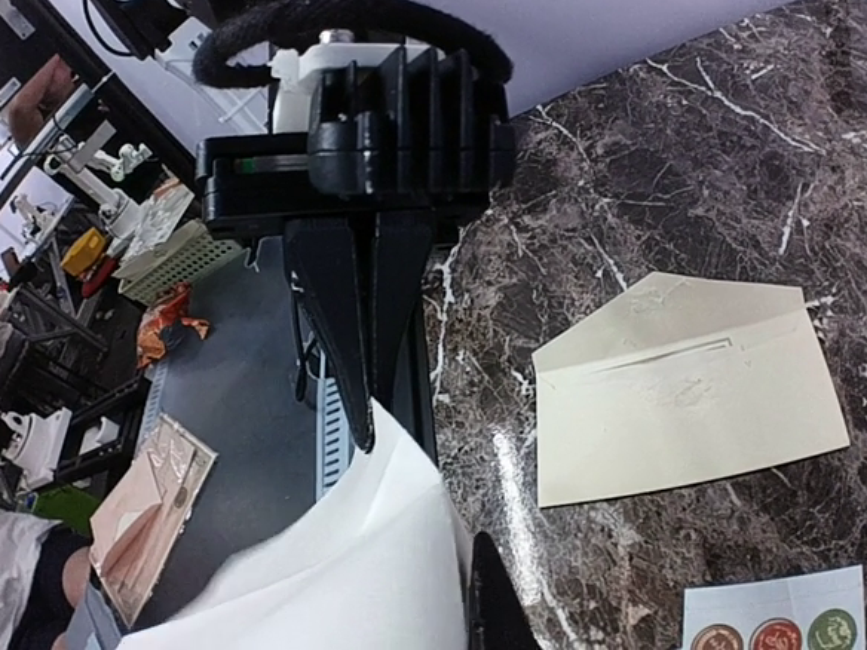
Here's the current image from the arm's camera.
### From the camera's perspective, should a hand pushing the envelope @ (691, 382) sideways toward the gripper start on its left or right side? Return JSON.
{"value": "right"}

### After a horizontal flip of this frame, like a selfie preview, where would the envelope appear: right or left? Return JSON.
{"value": "left"}

